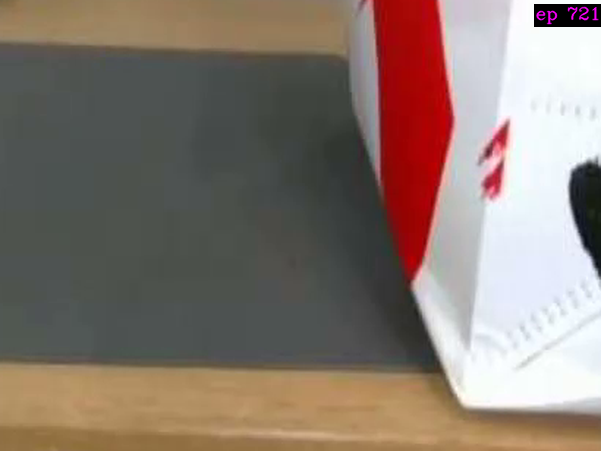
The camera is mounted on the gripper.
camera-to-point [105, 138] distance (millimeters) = 465
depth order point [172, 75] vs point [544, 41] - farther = point [172, 75]
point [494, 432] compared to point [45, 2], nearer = point [494, 432]
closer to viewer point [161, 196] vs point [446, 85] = point [446, 85]
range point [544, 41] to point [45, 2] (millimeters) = 616
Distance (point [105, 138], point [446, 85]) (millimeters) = 273
